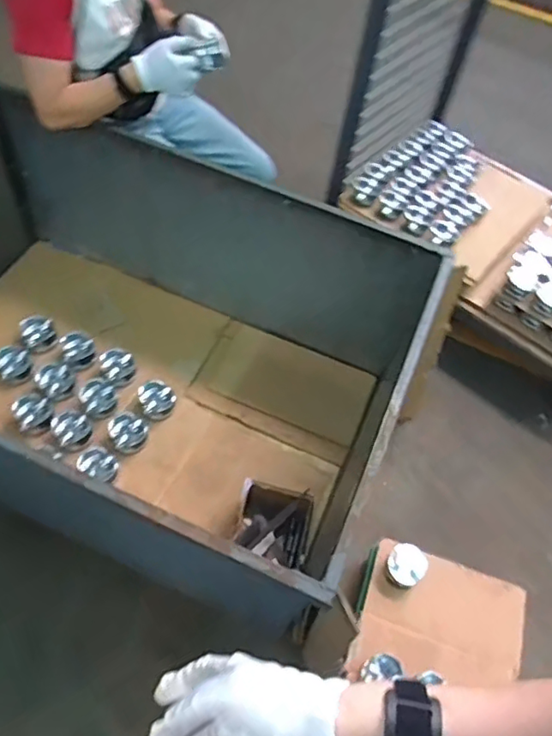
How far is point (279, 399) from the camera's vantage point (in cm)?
158.9

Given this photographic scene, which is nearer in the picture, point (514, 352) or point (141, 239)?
point (141, 239)

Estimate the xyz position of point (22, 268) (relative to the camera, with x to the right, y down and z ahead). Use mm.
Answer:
(-677, -264, 1519)

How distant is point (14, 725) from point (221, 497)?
65.6 cm

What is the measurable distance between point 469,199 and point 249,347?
0.848 m

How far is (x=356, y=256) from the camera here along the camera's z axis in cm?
124.9

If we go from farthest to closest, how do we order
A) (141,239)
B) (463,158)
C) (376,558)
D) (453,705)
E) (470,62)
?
1. (470,62)
2. (463,158)
3. (141,239)
4. (376,558)
5. (453,705)

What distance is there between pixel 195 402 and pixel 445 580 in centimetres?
70.5

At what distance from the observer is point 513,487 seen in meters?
1.635

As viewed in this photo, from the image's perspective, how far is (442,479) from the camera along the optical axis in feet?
5.276

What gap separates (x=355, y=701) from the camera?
1.217 ft

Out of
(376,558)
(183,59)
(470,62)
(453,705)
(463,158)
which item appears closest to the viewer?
(453,705)

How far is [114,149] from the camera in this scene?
130.5cm

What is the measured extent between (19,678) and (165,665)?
0.344m

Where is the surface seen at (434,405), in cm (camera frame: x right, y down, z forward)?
(45.4, 10.7, 163.2)

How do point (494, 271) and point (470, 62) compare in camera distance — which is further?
point (470, 62)

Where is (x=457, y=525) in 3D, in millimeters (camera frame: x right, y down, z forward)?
(499, 433, 1565)

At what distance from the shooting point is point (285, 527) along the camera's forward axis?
122.3 cm

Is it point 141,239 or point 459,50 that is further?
point 459,50

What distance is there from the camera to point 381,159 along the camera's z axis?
182.7cm

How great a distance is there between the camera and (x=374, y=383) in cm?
147.8

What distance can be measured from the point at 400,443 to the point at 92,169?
1.074m

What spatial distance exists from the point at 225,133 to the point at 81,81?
0.399 metres
